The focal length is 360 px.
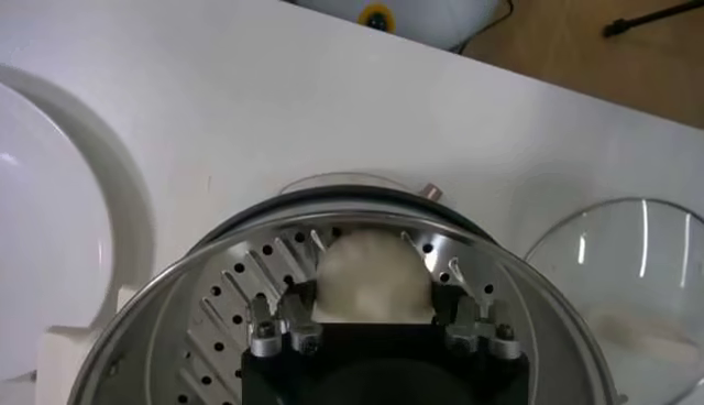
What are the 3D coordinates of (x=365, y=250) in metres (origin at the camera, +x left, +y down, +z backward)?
(-0.006, 0.030, -0.236)

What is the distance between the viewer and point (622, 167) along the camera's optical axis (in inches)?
15.68

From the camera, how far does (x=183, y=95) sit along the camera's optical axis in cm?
35.5

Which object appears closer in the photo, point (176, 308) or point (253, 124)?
point (176, 308)

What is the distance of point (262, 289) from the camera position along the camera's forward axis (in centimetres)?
24.6

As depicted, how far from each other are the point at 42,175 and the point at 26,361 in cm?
20.5

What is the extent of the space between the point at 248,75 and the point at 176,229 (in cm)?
17.7

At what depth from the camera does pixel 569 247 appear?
1.335 ft

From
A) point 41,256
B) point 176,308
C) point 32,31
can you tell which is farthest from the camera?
point 41,256

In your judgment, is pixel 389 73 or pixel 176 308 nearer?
pixel 176 308

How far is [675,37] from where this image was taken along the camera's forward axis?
1.144 meters

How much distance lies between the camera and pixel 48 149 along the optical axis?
0.342m

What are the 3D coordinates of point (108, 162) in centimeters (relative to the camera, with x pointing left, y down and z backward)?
(25.2, -4.2, -36.3)

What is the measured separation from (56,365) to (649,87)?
1547 mm

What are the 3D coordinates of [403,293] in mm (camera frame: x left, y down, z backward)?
(-29, 55, -224)

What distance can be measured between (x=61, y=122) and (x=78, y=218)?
3.77 inches

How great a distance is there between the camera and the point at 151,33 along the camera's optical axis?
34.3 centimetres

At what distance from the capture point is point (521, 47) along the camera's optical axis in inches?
43.70

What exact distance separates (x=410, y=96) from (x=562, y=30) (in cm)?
103.6

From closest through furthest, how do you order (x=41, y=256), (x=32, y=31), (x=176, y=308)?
1. (x=176, y=308)
2. (x=32, y=31)
3. (x=41, y=256)

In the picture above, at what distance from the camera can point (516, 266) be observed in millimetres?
176

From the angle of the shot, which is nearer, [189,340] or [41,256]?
[189,340]

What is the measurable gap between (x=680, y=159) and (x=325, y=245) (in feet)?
1.387
